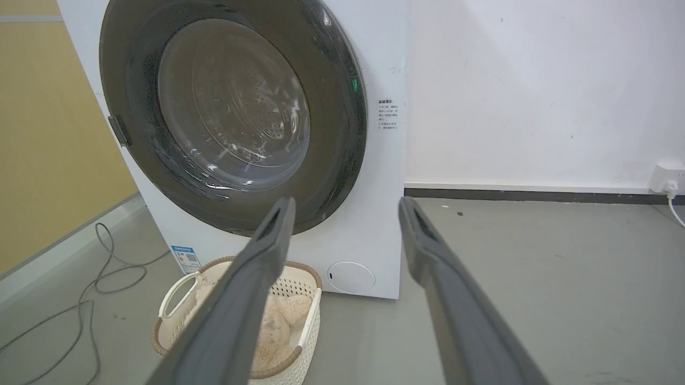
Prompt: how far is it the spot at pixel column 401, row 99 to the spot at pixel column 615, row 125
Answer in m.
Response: ~0.880 meters

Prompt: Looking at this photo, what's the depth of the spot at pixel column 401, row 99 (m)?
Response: 0.395 meters.

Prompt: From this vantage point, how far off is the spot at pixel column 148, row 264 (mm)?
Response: The camera is 860 millimeters from the spot at pixel column 148, row 264.

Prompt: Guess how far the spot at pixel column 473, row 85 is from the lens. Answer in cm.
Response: That's 81.6 centimeters.

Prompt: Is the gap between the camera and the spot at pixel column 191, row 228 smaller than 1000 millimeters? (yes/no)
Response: yes

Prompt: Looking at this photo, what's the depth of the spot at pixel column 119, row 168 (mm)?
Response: It's 1073 millimeters away.

